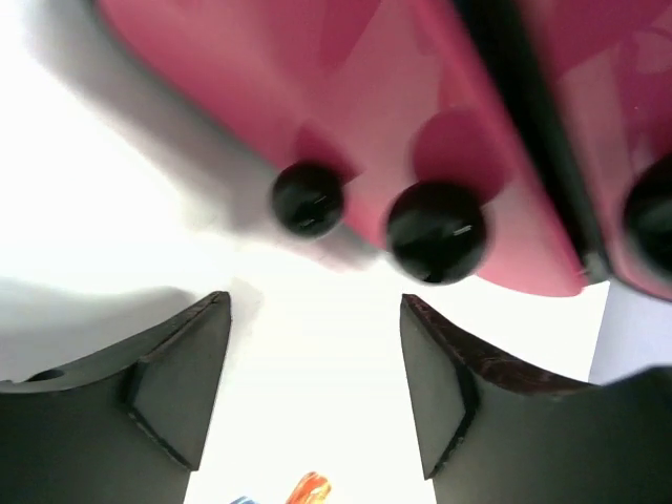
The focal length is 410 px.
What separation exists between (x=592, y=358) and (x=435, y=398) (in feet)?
2.683

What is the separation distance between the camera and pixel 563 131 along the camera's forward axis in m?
0.093

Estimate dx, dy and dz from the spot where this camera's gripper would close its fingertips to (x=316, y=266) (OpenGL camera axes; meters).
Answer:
(-0.001, 0.011, -0.068)

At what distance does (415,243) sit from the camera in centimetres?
11.8

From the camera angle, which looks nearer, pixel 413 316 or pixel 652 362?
pixel 413 316

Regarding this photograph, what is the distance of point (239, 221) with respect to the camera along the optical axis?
0.181 metres

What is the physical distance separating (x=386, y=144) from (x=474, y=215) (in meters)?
0.032

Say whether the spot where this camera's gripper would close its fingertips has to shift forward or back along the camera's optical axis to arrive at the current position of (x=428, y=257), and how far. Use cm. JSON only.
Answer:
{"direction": "back", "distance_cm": 3.1}

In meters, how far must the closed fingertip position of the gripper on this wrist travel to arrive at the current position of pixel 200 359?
0.047

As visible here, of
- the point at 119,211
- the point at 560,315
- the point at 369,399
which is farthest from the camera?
the point at 560,315

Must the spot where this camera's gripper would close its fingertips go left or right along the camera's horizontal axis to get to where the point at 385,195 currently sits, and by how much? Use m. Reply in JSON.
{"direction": "right", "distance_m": 0.026}

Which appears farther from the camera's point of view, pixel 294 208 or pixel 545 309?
pixel 545 309

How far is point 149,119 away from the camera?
0.487ft

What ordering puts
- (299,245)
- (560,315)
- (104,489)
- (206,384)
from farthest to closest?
(560,315) > (299,245) > (206,384) > (104,489)

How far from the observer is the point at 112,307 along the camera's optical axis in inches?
5.84

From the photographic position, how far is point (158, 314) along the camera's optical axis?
161 millimetres

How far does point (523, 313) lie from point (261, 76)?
0.418 m

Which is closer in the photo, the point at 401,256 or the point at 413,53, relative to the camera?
the point at 413,53

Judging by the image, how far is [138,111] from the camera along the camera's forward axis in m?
0.145

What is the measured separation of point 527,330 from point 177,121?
434 mm

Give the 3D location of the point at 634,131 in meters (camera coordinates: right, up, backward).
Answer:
(0.063, 0.026, -0.084)

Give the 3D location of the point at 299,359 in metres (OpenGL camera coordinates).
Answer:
(-0.015, -0.055, -0.218)

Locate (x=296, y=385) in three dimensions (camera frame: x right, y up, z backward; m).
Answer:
(-0.017, -0.069, -0.218)

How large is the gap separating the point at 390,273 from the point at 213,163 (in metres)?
0.137

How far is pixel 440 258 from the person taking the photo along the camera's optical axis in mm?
118

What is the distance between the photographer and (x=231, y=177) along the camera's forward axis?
17.5cm

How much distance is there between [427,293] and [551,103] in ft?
0.732
